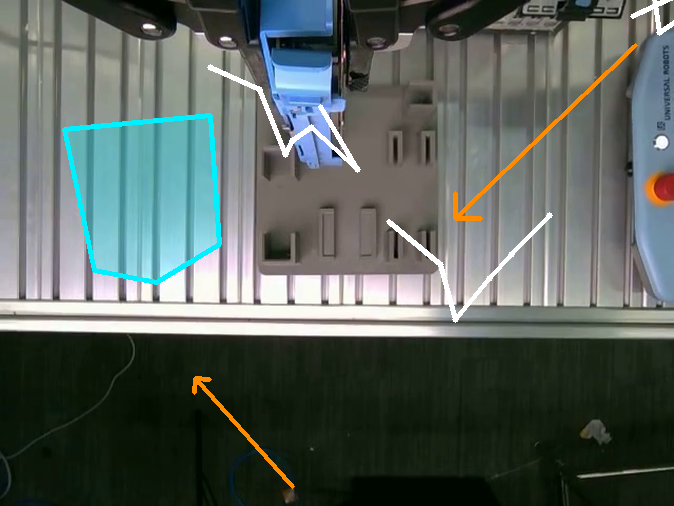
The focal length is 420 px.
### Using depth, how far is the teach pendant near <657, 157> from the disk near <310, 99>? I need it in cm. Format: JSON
{"estimate_cm": 47.4}

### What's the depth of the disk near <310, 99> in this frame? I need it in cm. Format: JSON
{"estimate_cm": 12.9}

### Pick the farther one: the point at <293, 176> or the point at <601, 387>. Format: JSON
{"estimate": "point at <601, 387>"}

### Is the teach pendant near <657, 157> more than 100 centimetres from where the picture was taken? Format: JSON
{"estimate": false}

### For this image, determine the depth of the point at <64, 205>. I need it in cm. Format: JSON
{"estimate_cm": 49.0}

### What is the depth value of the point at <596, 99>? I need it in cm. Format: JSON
{"estimate_cm": 48.7}

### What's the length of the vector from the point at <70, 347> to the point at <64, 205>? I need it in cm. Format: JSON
{"estimate_cm": 105.1}

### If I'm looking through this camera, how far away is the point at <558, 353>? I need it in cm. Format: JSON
{"estimate_cm": 131.1}

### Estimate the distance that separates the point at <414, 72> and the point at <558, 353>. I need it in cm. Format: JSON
{"estimate_cm": 116.1}

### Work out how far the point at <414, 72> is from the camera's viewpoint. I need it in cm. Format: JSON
{"estimate_cm": 48.6}

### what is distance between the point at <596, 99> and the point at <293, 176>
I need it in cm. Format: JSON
{"estimate_cm": 36.9}

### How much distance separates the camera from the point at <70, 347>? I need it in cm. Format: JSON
{"estimate_cm": 132.1}

